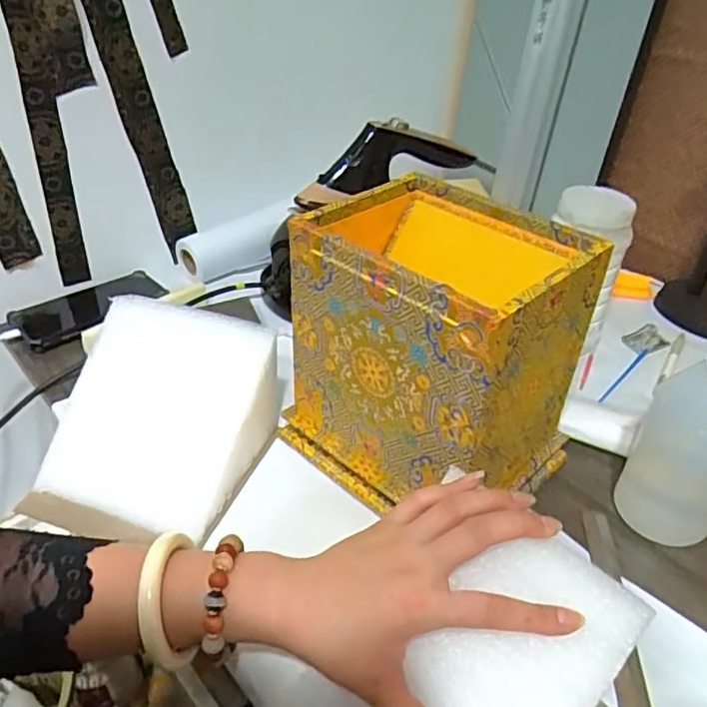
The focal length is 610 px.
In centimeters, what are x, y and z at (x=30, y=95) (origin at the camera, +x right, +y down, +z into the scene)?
(-34.4, -27.5, 65.3)

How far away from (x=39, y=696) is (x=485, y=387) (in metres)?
0.94

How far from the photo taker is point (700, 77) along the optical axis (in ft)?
2.44

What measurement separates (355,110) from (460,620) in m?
0.82

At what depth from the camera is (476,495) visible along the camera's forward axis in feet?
1.23

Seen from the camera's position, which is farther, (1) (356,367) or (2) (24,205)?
(2) (24,205)

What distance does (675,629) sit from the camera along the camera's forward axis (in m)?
0.43

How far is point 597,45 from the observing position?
826 mm

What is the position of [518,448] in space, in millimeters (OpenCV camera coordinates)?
(130, 75, 485)

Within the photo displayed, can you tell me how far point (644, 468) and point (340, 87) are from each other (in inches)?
26.59

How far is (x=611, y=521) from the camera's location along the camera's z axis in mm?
517

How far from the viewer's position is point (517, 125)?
0.92m

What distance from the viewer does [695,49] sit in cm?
73.0

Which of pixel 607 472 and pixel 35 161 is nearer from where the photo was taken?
pixel 607 472

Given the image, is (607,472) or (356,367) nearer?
(356,367)

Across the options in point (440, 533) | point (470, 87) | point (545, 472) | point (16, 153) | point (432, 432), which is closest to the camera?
point (440, 533)

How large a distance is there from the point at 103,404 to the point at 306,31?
0.49m

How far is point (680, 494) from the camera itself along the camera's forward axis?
1.547 ft

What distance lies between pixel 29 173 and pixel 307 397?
425 millimetres

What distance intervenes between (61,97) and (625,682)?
73.5 centimetres

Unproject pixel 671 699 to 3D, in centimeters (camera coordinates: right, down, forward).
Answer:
(20.5, 22.2, 39.5)

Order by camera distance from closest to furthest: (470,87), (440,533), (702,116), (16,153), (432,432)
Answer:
(440,533) → (432,432) → (16,153) → (702,116) → (470,87)

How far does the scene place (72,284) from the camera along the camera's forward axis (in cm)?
76.6
